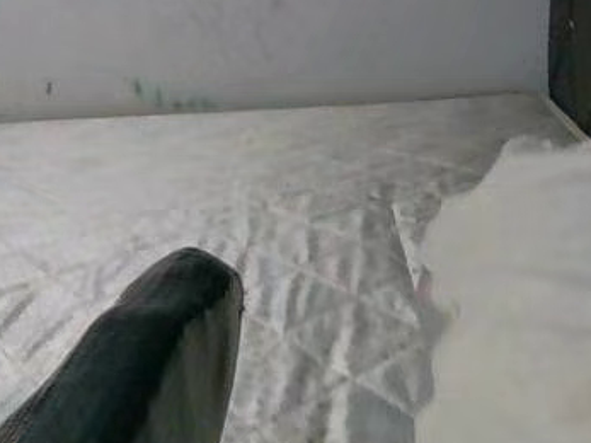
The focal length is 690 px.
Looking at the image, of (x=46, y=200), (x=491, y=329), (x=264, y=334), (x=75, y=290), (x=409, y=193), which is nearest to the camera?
(x=491, y=329)

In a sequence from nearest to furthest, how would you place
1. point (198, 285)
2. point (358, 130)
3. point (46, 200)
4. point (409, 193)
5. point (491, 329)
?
point (198, 285)
point (491, 329)
point (409, 193)
point (46, 200)
point (358, 130)

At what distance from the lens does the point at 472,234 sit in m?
0.54

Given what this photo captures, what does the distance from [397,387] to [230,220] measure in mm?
422

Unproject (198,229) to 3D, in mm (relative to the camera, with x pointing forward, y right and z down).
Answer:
(915, -122, 11)

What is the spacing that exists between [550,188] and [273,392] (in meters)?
0.28

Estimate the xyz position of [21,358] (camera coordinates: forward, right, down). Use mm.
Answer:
(677, -252, 128)

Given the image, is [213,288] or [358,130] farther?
[358,130]

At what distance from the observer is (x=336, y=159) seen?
112.5 centimetres

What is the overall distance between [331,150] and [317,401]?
660mm

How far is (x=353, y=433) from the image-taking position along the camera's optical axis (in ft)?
1.71

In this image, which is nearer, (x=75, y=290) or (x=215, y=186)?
(x=75, y=290)

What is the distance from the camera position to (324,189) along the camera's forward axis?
100.0 cm

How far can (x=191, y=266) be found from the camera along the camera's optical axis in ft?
0.30

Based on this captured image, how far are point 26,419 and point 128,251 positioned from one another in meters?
0.83

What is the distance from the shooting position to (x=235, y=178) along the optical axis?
3.560 ft

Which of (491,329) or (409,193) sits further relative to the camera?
(409,193)

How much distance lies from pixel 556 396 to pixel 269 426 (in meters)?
0.27

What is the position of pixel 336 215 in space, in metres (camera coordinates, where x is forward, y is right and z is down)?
(0.910, 0.055, -0.007)

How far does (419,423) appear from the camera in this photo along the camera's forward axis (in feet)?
1.35

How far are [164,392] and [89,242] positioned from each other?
876 mm

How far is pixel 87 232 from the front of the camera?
94.2 centimetres

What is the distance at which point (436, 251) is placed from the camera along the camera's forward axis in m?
0.59
